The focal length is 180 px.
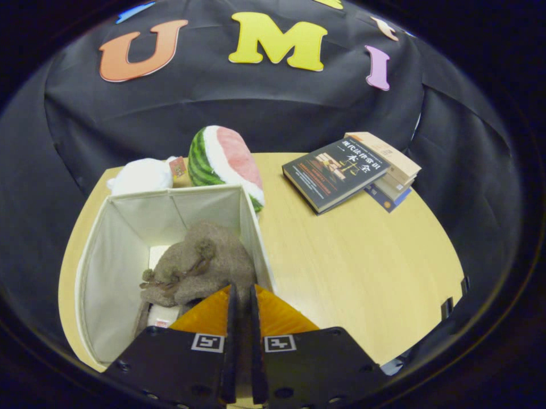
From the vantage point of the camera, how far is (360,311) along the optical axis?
0.816 feet

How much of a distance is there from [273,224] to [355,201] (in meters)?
0.261

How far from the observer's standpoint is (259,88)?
508 mm

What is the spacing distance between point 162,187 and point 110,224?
151 millimetres

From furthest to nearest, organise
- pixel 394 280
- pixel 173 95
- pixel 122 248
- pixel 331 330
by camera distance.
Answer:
pixel 173 95, pixel 394 280, pixel 122 248, pixel 331 330

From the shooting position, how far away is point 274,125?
634mm

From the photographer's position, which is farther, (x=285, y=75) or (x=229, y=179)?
(x=285, y=75)

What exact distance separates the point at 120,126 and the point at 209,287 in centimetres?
67.7

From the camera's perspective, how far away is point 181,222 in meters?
0.246

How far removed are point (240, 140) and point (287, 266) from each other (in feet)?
1.098

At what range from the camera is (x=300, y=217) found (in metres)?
0.417

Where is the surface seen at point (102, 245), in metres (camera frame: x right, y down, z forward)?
(-0.201, 0.056, 0.140)

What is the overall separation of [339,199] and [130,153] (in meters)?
0.716

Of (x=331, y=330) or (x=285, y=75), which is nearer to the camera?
(x=331, y=330)

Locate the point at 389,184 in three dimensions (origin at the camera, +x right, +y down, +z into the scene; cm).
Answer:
(34.1, -6.5, 44.8)

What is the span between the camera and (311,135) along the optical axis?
708 mm

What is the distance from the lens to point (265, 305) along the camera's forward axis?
10.1cm

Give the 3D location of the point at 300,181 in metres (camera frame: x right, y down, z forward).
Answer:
(0.066, -0.064, 0.440)

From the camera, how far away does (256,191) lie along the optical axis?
33.3 cm

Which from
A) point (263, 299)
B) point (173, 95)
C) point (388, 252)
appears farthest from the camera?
point (173, 95)

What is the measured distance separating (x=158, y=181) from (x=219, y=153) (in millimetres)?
135

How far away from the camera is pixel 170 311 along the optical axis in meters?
0.193

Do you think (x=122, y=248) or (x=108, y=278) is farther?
(x=122, y=248)
